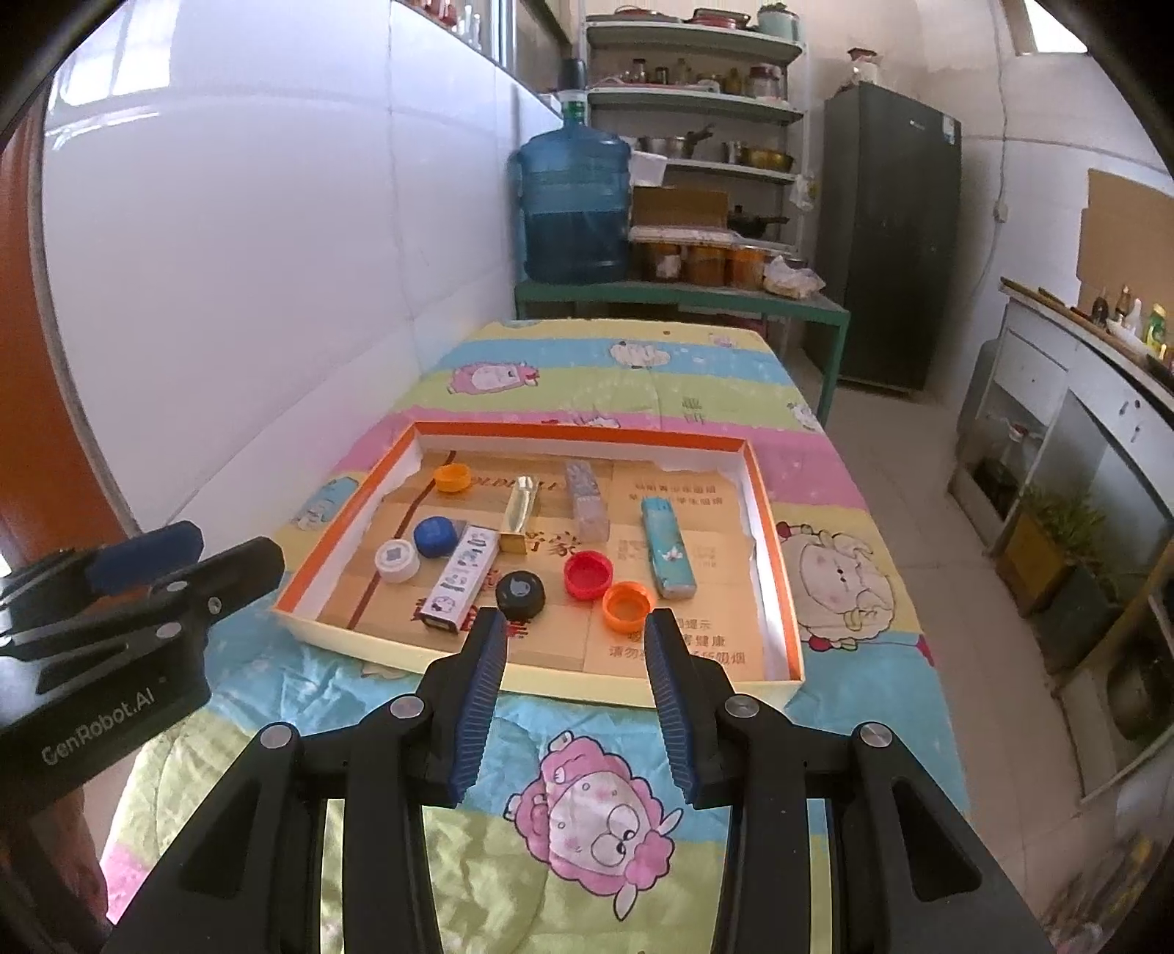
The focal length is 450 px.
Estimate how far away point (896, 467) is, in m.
1.320
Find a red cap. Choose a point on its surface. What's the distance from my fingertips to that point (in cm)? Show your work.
Where the fingertips would meet: pixel (581, 627), depth ~ 12.9 cm
Red cap: pixel (588, 571), depth ~ 28.6 cm
Ahead = object depth - fingertip depth = 28.6 - 12.9 = 15.7 cm
Right of the fingertips ~ 0.6 cm
Down from the fingertips ~ 0.7 cm
Straight-line distance = sqrt(ahead**2 + right**2 + down**2) = sqrt(15.7**2 + 0.6**2 + 0.7**2) = 15.7 cm
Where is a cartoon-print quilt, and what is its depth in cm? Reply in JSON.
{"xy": [572, 846], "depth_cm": 16.1}
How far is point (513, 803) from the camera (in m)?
0.177
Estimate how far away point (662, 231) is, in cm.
94.1
